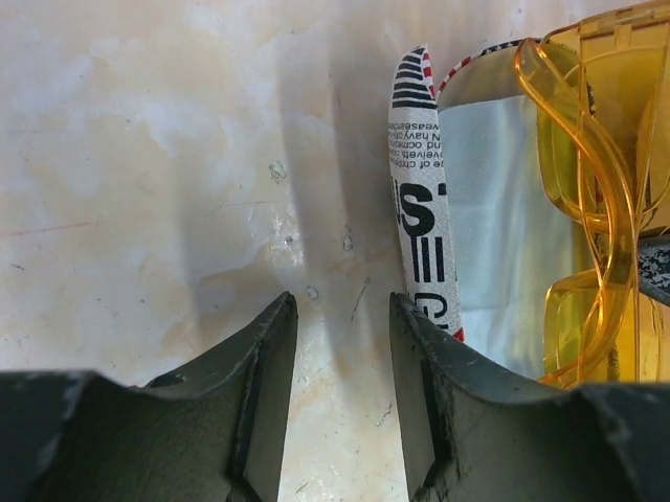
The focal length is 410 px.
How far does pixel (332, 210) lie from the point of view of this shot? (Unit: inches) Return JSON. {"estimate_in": 6.2}
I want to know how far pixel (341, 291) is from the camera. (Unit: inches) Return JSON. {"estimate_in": 6.4}
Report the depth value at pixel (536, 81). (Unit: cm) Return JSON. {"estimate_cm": 11.9}
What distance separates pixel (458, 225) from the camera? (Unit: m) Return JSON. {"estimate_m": 0.157}
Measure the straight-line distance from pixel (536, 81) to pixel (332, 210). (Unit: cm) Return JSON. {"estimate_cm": 8.0}
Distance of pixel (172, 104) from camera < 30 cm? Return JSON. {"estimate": true}
